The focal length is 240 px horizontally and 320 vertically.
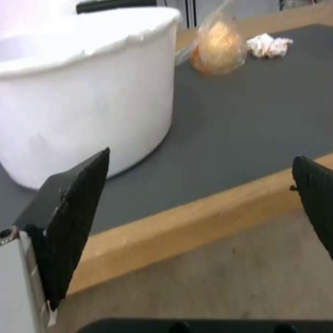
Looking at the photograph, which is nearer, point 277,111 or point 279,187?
point 279,187

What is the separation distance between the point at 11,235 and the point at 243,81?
343mm

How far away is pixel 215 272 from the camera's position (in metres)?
1.066

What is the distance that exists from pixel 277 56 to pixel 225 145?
10.56 inches

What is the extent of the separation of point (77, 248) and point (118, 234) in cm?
8.2

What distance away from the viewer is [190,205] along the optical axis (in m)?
0.189

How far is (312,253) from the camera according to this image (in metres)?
1.057

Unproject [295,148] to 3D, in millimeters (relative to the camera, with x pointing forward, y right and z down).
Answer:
(219, 122, -13)

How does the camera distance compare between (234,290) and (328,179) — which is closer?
(328,179)

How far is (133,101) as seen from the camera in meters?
0.197

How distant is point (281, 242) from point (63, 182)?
3.994 feet

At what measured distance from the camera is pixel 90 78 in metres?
0.170

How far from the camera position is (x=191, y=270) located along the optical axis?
1093mm

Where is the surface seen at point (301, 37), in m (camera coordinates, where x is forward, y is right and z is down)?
(0.509, 0.300, -0.216)

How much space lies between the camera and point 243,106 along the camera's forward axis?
29.8 cm

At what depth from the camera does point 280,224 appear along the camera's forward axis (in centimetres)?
118.9

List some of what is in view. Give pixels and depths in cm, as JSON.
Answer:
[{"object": "bowl", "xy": [64, 89], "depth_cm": 16.8}]

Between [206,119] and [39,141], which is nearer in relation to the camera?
[39,141]
